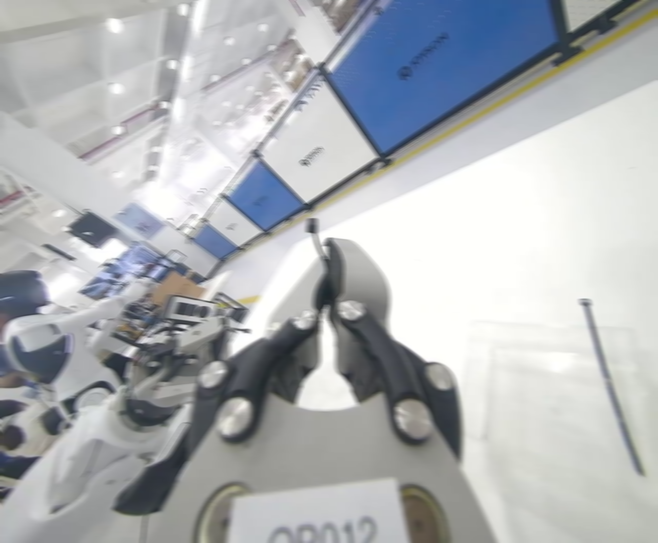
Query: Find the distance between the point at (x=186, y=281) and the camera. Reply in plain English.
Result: Close to 1.60 m.
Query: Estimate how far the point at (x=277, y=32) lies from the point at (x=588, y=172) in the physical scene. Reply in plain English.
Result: That's roughly 8.42 m.
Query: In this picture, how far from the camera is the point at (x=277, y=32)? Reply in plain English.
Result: 6.08 m or so.
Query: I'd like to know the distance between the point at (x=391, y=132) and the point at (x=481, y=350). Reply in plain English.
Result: The distance is about 2.45 m.
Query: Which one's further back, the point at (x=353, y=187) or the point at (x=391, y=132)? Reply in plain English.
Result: I'd go with the point at (x=353, y=187).
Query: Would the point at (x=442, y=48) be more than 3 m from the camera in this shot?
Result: no
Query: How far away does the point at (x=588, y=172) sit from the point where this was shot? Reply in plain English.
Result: Maybe 0.27 m.
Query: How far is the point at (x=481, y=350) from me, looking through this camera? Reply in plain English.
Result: The camera is 0.23 m from the point at (x=481, y=350).
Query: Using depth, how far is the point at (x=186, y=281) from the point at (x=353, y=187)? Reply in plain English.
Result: 1.88 m or so.
